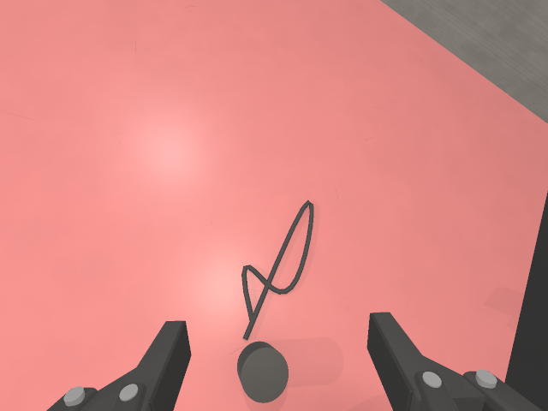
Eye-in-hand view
> Which is farther away in this picture, the cap at (262, 372) or the spot at (124, 169)?
a) the cap at (262, 372)
b) the spot at (124, 169)
b)
> From where the camera sits, does the spot at (289, 98) lie nearer than the spot at (251, 351)?
a) No
b) Yes
a)
> In this photo, does the spot at (465, 208) lie less than 50 centimeters from the point the shot was taken from?
a) No
b) Yes
b)
> What's the 3D distance the cap at (262, 372) to the spot at (251, 351) (centimetres)?
1.7 centimeters
> From the camera's point of view, how much farther is the spot at (514, 254) than the spot at (350, 374)?
a) 13.1 centimeters
b) 8.8 centimeters
b)
> Can you tell how far the spot at (204, 151) is from the camera?
a) 105.2 centimeters
b) 28.9 centimeters
c) 15.2 centimeters
d) 55.1 centimeters
b)
